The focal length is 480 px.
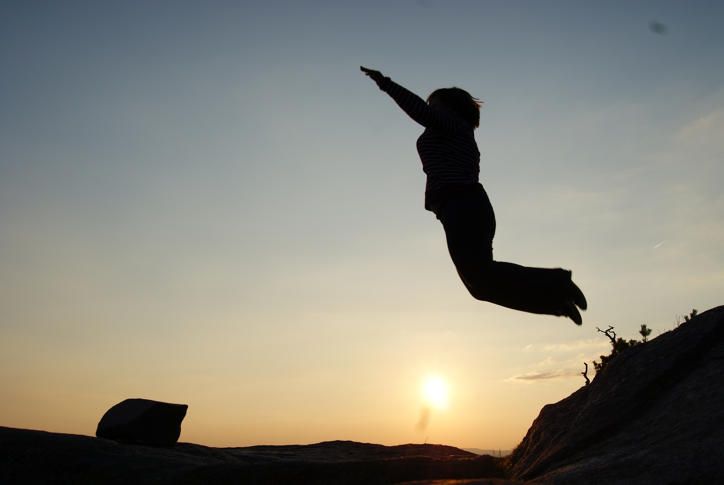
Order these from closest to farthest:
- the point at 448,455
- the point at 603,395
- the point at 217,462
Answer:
the point at 217,462 < the point at 603,395 < the point at 448,455

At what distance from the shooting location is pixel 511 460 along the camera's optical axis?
501 cm

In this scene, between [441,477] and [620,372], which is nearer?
[441,477]

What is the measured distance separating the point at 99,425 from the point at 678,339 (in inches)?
234

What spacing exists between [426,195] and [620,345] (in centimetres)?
345

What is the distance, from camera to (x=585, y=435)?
394 centimetres

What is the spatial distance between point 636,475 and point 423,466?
1231 mm

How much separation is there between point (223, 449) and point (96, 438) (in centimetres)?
202

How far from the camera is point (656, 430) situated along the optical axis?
3.37 metres

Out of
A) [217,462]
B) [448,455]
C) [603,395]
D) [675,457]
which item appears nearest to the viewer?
[675,457]

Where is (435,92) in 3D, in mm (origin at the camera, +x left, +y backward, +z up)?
(-695, -4535, 1417)

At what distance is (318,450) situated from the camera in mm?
6340

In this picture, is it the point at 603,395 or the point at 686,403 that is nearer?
the point at 686,403

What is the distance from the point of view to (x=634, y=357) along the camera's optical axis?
4.48 meters

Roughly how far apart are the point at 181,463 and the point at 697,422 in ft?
11.5

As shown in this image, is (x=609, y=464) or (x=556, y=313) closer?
(x=609, y=464)

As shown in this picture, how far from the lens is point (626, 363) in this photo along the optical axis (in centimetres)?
446

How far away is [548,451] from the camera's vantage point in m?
4.16

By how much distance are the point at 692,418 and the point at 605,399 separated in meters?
1.00

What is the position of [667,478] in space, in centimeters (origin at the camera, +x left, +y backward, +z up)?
(-168, -264, -130)

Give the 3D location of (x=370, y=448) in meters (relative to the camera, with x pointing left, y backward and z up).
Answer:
(-0.12, -6.32, -2.71)

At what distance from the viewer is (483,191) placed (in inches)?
154

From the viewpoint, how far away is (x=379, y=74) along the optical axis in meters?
3.83
